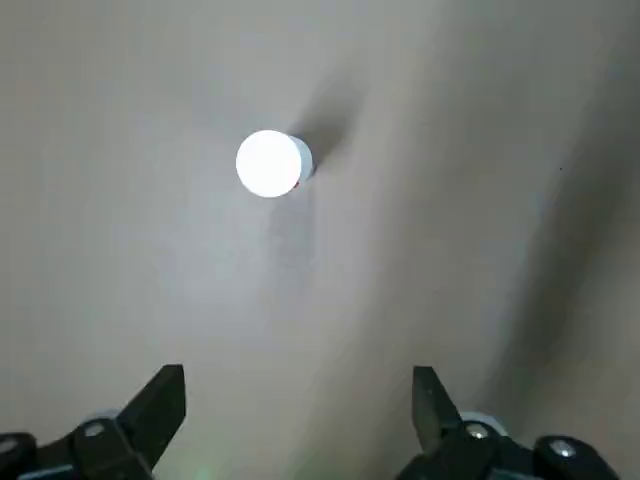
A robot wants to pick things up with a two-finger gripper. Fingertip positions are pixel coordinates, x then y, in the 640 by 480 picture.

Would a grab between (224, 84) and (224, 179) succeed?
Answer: No

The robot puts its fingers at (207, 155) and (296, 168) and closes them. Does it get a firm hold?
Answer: No

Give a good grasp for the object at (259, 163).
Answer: [[267, 121], [280, 204]]

